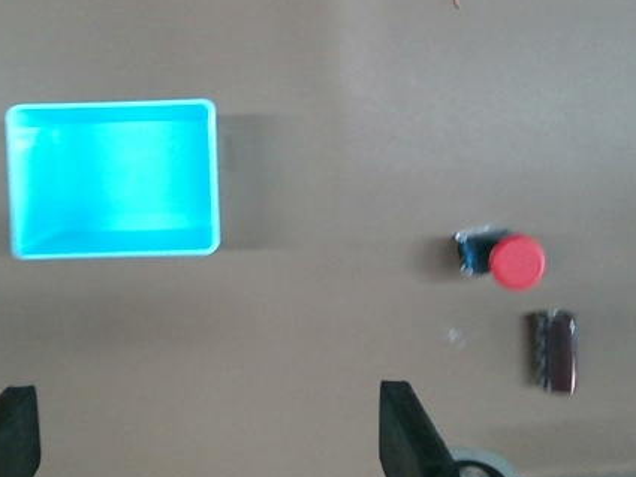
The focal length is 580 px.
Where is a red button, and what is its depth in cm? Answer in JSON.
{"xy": [518, 260], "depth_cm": 40.4}
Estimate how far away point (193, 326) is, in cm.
48.1
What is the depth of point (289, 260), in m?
0.479
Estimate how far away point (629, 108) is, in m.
0.477
